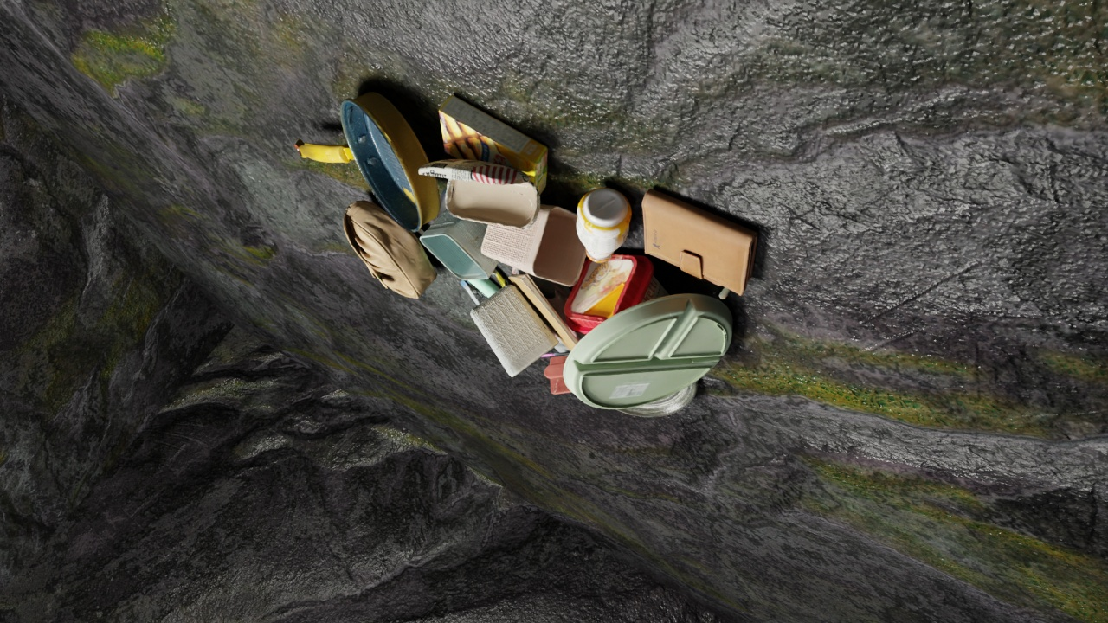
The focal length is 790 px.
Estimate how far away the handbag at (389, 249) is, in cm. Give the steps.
Edge pixels: (345, 212), (429, 286)
Real size ≈ 19.8 cm
Size in the image = √((429 - 345)² + (286 - 212)²) = 112 px
Distance from the camera = focal length × real size / size in the image = 790 × 19.8 / 112 = 139.7 cm
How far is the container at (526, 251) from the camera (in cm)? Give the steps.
Edge pixels: (488, 224), (585, 257)
Real size ≈ 13.3 cm
Size in the image = √((585 - 488)² + (257 - 224)²) = 102 px
Distance from the camera = focal length × real size / size in the image = 790 × 13.3 / 102 = 103.0 cm
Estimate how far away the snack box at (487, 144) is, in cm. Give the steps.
Edge pixels: (438, 116), (547, 176)
Real size ≈ 15.3 cm
Size in the image = √((547 - 438)² + (176 - 116)²) = 124 px
Distance from the camera = focal length × real size / size in the image = 790 × 15.3 / 124 = 97.5 cm
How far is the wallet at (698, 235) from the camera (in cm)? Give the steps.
Edge pixels: (642, 218), (752, 265)
Real size ≈ 13.5 cm
Size in the image = √((752 - 642)² + (265 - 218)²) = 120 px
Distance from the camera = focal length × real size / size in the image = 790 × 13.5 / 120 = 88.9 cm
